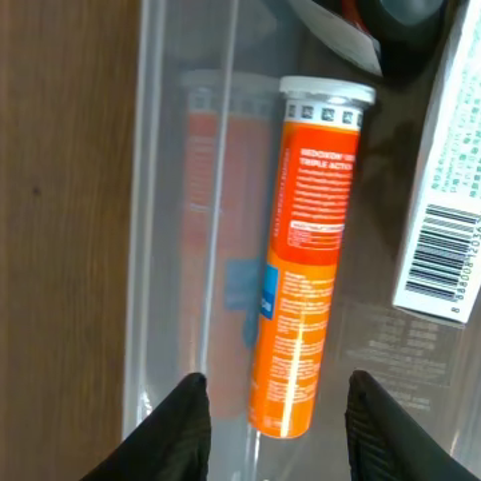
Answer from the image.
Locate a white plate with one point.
Not found.
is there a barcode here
Yes.
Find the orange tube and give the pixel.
306,254
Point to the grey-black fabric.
Not in this picture.
